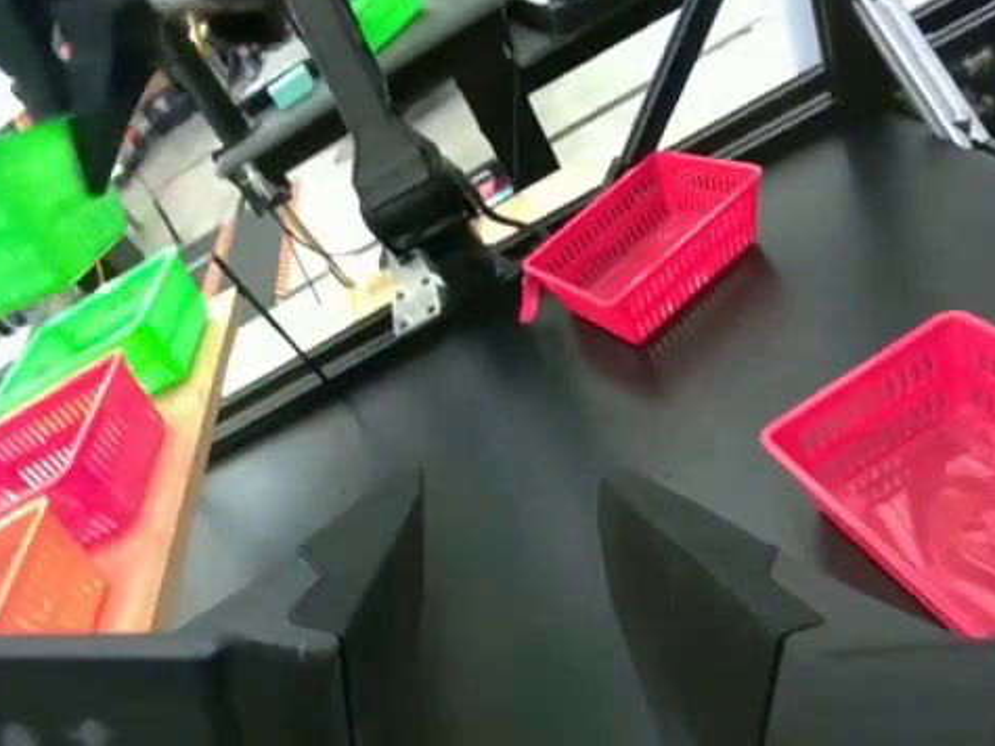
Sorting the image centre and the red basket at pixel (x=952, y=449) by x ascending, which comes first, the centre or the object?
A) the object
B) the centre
B

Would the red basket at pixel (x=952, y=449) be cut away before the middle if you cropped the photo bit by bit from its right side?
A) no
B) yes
B

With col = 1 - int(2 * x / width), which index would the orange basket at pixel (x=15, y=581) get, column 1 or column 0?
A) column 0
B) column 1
B

